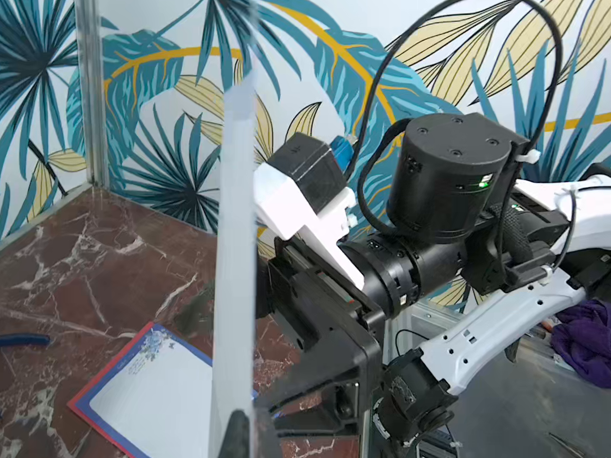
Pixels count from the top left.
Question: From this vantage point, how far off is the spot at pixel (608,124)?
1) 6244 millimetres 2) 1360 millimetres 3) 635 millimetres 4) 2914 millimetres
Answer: 3)

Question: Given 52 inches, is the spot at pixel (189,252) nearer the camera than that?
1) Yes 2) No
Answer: 1)

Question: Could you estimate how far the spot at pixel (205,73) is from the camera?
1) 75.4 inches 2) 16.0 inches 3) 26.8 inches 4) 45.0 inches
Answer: 3)

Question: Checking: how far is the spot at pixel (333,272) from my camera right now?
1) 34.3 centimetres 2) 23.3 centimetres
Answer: 2)

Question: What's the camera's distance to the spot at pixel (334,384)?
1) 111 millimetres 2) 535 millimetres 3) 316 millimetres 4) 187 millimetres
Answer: 4)

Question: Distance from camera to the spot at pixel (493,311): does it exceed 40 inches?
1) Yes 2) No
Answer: 2)

